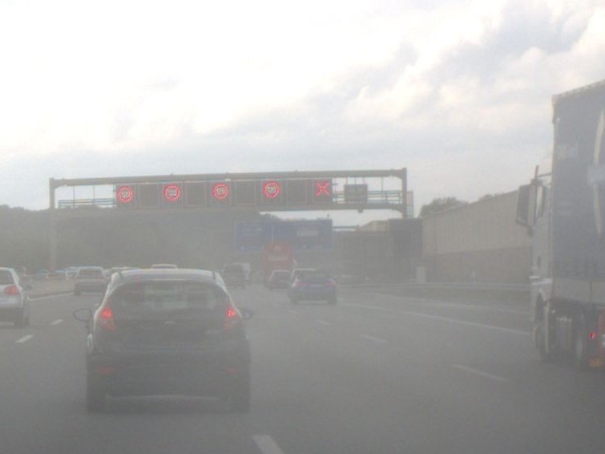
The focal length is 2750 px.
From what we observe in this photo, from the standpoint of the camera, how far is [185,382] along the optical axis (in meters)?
25.9

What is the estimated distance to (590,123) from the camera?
4046cm

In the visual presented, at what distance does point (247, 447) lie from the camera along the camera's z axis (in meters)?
22.4

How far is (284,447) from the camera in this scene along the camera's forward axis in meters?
22.3

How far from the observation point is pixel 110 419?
26.0 meters

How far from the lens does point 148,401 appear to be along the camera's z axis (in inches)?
1046

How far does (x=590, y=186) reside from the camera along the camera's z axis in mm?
41274

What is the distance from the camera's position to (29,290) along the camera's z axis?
64707mm

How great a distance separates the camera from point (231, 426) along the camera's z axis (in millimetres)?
25472
